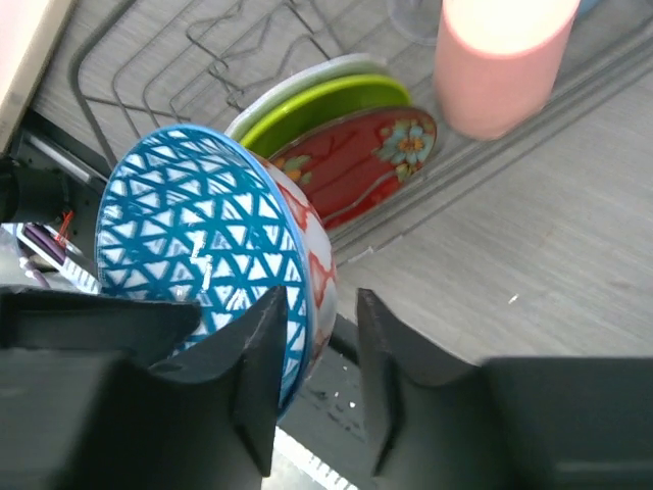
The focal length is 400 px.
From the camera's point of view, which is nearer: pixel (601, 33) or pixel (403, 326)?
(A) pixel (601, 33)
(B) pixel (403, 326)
B
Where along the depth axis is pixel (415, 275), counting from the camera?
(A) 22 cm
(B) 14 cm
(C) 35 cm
C
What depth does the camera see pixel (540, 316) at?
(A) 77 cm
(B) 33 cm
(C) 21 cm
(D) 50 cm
B
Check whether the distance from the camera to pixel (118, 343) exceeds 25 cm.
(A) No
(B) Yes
A
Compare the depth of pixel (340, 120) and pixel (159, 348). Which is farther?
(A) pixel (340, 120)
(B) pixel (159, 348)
A
